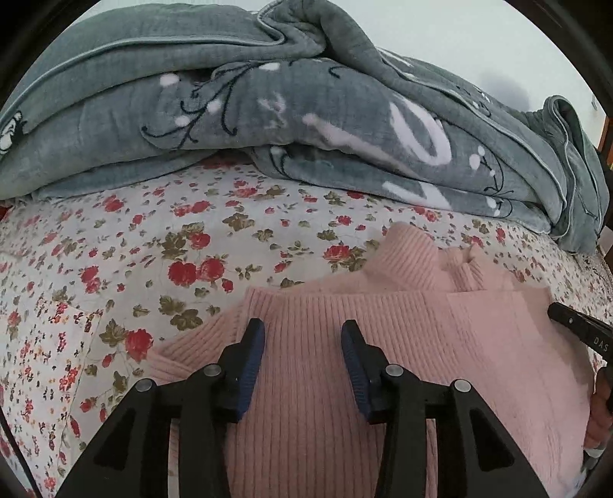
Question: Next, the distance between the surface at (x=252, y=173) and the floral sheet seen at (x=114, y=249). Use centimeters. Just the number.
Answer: 16.8

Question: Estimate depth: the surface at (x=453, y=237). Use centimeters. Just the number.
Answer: 22.5

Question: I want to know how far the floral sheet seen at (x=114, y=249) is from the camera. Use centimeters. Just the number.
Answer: 15.7

